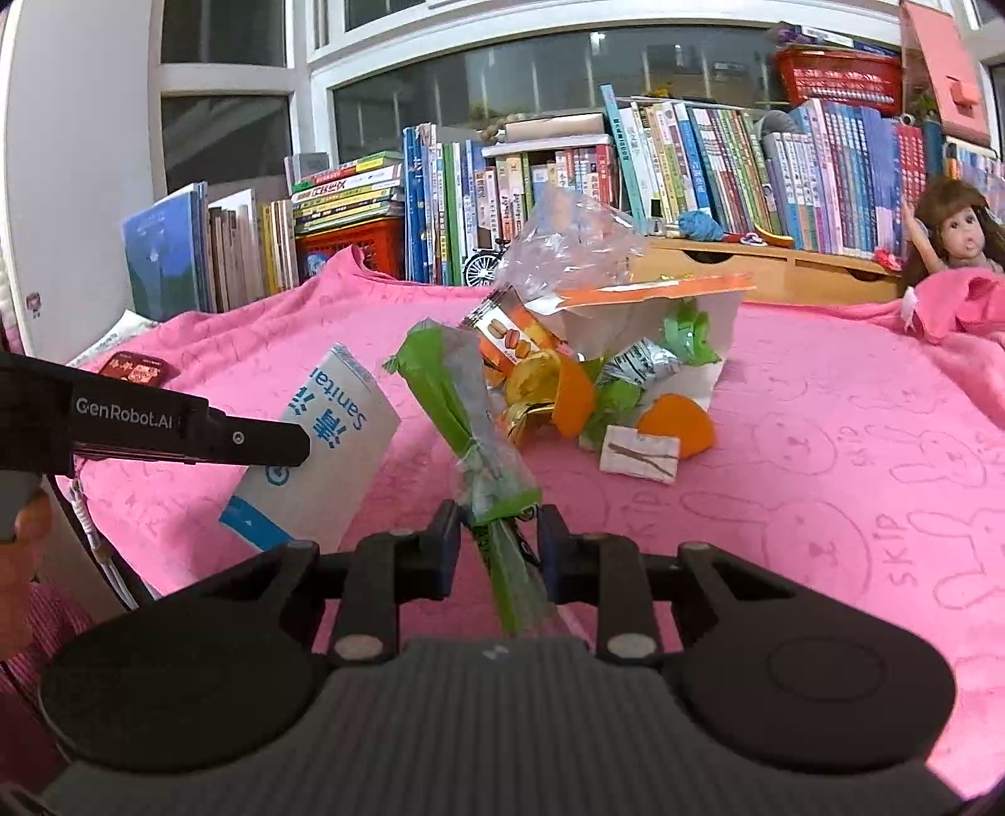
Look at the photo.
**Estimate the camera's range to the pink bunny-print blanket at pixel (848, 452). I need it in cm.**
23.7

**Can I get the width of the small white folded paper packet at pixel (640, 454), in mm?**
23

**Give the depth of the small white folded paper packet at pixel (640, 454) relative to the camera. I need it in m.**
0.243

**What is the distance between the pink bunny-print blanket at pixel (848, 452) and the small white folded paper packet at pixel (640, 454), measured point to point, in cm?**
14.8

